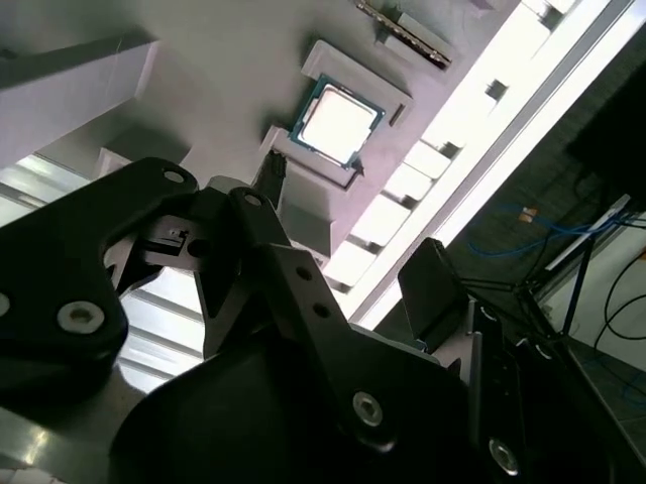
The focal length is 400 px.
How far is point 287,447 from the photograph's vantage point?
0.060m

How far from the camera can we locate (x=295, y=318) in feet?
0.254

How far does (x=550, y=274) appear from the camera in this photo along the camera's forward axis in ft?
4.018

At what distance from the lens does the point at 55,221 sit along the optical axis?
0.075 m

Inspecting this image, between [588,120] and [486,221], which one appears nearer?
[588,120]

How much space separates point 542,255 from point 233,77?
133.8 cm

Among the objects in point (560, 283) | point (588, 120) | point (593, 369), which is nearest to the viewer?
point (588, 120)

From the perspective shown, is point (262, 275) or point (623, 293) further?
point (623, 293)

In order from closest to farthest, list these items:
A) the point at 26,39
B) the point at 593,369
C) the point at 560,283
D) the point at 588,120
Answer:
1. the point at 26,39
2. the point at 588,120
3. the point at 560,283
4. the point at 593,369

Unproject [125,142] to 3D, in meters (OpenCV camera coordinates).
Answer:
(-0.100, -0.050, 0.202)

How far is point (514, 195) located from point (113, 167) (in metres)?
1.205

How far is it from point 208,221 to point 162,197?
0.53 inches

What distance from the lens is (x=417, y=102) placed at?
8.33 inches

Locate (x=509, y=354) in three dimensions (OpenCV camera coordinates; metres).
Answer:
(0.048, 0.029, 0.102)

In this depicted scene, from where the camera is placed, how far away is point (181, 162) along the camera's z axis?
23.2 centimetres

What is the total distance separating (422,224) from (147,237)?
0.651ft

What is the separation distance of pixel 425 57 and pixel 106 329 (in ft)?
0.564

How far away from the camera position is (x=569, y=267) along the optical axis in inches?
46.85

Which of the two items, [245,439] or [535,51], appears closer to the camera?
[245,439]

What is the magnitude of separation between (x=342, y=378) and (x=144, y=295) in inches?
10.58

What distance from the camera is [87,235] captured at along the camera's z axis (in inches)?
2.97

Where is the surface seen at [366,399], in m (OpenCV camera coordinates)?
(0.008, 0.027, 0.067)

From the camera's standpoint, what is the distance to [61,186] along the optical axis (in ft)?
0.817
